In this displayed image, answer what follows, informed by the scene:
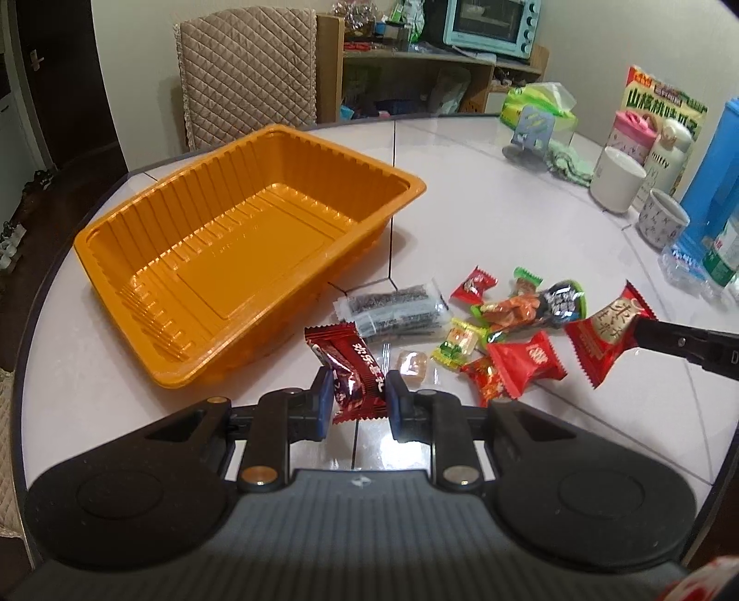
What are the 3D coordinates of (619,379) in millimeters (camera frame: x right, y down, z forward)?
(249, 84, 255)

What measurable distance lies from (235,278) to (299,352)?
99 millimetres

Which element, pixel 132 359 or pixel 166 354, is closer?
pixel 166 354

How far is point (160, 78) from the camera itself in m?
0.90

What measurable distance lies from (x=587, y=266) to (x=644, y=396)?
6.86 inches

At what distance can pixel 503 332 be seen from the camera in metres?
0.27

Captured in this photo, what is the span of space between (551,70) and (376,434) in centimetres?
150.3

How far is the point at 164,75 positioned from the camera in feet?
2.96

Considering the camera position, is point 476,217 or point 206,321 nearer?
point 206,321

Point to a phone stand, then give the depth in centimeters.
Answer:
[529,134], 46.8 centimeters

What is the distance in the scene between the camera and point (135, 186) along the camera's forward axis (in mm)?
411

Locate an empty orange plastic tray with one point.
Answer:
(153, 273)

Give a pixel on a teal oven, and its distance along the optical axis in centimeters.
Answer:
(489, 25), 94.3 centimeters

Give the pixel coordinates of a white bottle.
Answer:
(667, 148)

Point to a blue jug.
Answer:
(713,175)

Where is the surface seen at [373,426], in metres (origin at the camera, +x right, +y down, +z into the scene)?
(0.009, 0.094, 0.228)

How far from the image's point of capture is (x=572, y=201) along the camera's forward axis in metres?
0.45

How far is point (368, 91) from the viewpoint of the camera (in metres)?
1.27

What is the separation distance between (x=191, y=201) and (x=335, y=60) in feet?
2.48

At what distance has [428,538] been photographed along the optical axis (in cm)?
4.4

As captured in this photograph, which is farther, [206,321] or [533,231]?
[533,231]

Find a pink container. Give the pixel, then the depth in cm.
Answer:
[630,134], 41.9 cm

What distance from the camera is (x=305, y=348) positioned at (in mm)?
265
